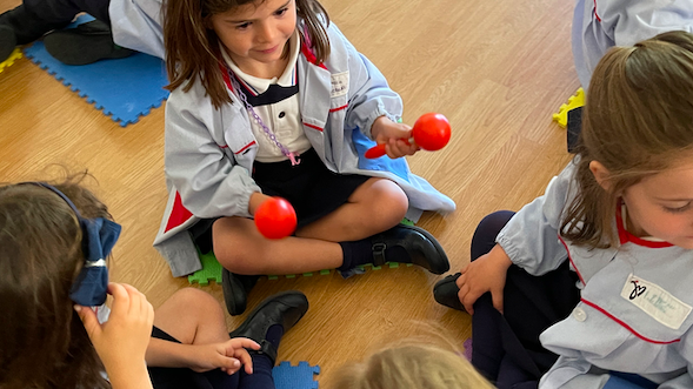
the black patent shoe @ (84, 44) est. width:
0.08 meters
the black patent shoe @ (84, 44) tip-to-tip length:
0.17 meters
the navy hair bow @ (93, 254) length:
0.12 meters
